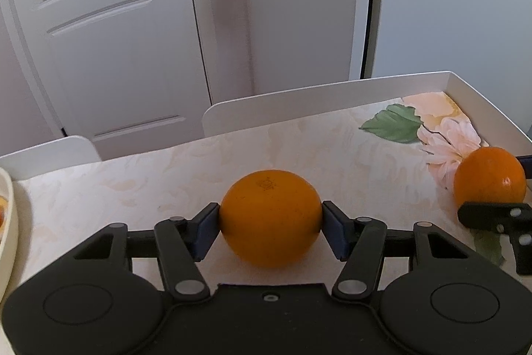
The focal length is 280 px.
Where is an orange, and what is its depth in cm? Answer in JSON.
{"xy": [271, 210], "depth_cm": 12.4}
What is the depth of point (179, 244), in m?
0.08
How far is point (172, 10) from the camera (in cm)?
90.1
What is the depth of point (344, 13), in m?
0.30
